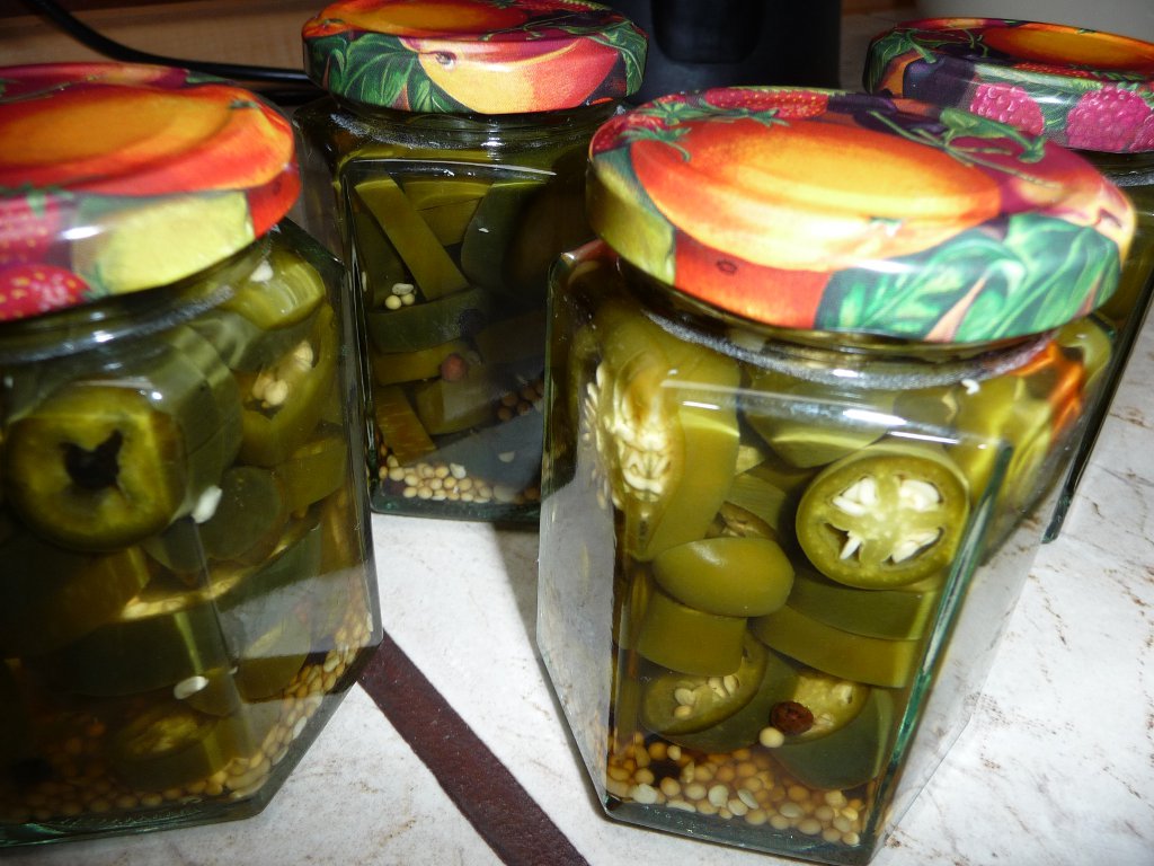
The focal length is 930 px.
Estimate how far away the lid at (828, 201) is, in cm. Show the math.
Opposite edges: (586, 183), (1131, 245)
Real size: about 6.7 cm
Size in the image = sqrt((1131 - 586)^2 + (245 - 183)^2) = 549 px
Distance = focal length * real size / size in the image = 930 * 6.7 / 549 = 11.3 cm
